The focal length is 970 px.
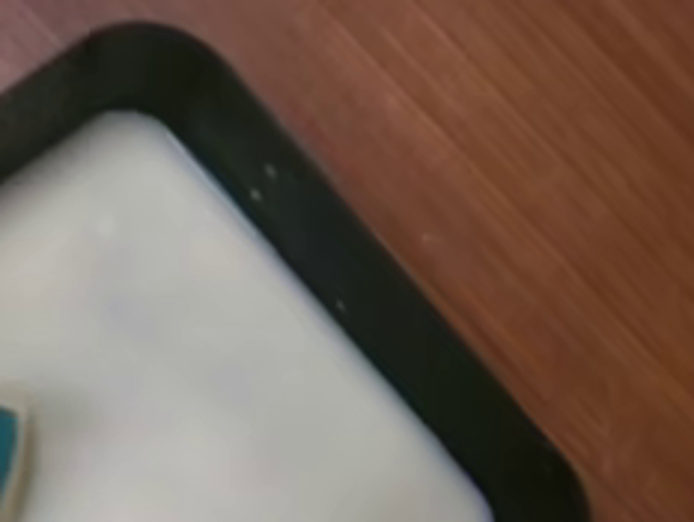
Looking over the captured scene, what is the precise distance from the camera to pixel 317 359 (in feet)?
0.91

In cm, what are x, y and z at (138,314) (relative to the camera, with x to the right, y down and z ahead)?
(-5.8, 1.5, 26.4)

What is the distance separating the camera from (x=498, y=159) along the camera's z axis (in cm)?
32.6

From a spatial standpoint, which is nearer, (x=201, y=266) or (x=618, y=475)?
(x=201, y=266)

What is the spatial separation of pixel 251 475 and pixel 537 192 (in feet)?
0.45

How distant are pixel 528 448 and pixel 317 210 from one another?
84mm

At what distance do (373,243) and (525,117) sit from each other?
4.21 inches

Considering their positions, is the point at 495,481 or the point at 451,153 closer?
the point at 495,481

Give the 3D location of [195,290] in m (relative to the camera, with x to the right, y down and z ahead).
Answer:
(-0.043, 0.009, 0.271)

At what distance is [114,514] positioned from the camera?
9.70 inches

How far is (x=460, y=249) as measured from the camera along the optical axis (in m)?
0.31

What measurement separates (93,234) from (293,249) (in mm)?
56

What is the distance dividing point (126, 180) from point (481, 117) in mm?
122

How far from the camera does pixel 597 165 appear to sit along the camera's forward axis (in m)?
0.34

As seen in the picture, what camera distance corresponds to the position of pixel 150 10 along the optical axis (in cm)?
29.6

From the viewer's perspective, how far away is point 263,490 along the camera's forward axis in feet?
0.86

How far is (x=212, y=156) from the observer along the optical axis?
0.28 meters

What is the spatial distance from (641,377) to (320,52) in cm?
14.8

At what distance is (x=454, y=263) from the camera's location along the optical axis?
0.31m

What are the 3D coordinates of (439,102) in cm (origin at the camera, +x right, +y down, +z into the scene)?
(2.9, -5.1, 32.4)

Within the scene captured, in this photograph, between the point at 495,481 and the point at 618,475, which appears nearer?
the point at 495,481
